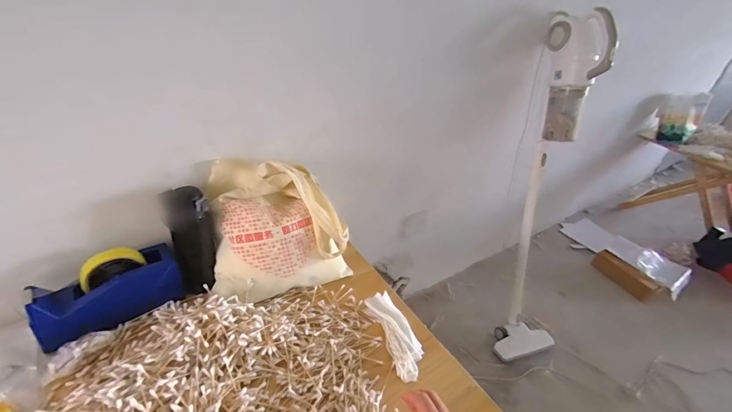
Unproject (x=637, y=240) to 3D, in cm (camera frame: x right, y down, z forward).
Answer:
(183.5, 23.2, 228.3)

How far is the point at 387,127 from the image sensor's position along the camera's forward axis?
114.7 centimetres

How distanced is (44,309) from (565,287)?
5.603 feet

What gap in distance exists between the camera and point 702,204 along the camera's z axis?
75.24 inches

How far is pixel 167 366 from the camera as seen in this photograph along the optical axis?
49.7cm

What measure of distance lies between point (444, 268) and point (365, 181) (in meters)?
0.443

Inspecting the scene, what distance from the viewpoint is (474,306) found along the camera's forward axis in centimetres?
132.3

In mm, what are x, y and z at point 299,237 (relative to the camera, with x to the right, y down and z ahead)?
(-128, 61, 649)

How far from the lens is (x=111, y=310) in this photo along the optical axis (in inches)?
22.06

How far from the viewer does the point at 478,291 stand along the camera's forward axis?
1.318 meters

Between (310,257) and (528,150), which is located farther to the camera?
(528,150)

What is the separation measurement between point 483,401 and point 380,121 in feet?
2.834

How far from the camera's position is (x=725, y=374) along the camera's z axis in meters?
1.278

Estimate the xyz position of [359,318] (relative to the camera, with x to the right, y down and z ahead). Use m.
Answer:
(-0.012, 0.220, 0.659)

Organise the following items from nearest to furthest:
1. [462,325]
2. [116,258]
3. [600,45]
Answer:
[116,258] < [600,45] < [462,325]

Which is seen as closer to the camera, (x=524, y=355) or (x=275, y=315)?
(x=275, y=315)

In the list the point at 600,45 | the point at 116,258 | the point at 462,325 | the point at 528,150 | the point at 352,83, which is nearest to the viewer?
the point at 116,258

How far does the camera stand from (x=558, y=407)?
107.1 centimetres

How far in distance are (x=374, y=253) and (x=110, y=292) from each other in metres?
0.871

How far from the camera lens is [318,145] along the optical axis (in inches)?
48.88

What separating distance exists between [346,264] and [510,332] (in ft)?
2.701

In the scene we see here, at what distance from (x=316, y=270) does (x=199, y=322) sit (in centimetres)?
22.5

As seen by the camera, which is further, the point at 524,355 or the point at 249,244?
the point at 524,355
